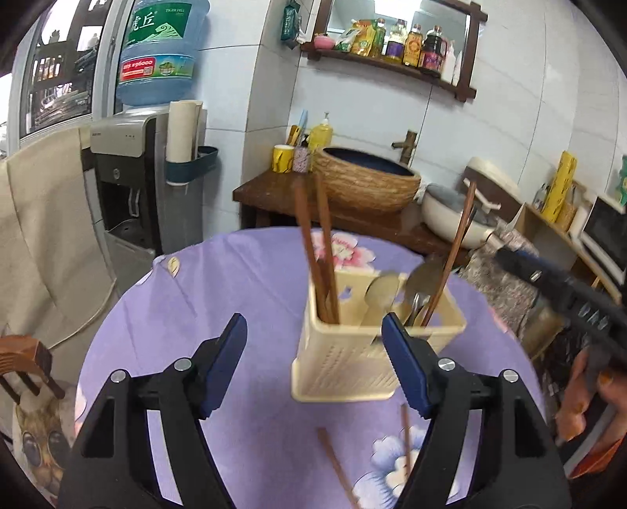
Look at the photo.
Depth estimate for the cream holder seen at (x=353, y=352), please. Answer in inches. about 7.1 inches
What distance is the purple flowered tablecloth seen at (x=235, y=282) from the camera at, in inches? about 15.0 inches
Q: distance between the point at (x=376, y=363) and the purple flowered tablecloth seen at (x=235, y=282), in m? about 0.266 meters
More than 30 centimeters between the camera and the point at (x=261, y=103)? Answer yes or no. yes
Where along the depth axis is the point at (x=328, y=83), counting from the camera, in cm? about 86.3 centimeters
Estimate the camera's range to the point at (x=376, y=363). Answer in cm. about 19.5 centimeters
